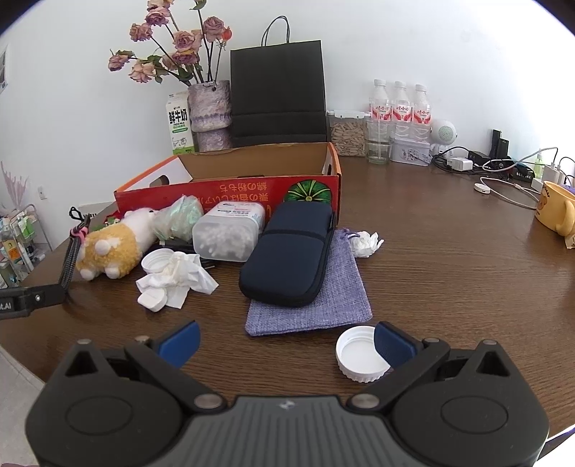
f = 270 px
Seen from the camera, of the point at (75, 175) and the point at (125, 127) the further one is the point at (75, 175).
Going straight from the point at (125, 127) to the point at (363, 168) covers 89 cm.
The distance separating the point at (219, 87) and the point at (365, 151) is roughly 44 cm.
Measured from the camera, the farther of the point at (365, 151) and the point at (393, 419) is the point at (365, 151).
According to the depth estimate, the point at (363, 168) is 57 cm from the camera.
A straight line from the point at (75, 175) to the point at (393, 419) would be 147 cm long.
